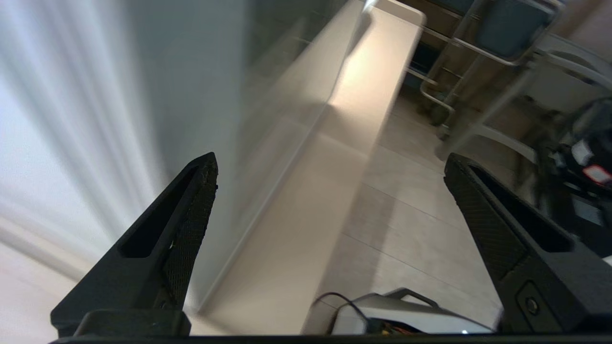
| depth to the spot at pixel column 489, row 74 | 1.8 meters. |
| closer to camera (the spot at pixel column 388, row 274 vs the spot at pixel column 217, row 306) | The spot at pixel column 217, row 306. |
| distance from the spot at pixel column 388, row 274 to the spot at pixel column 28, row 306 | 1.3 meters. |
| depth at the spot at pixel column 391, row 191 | 1.6 meters. |
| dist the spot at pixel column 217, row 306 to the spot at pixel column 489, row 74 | 2.0 meters. |
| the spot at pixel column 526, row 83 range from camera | 1.6 meters. |
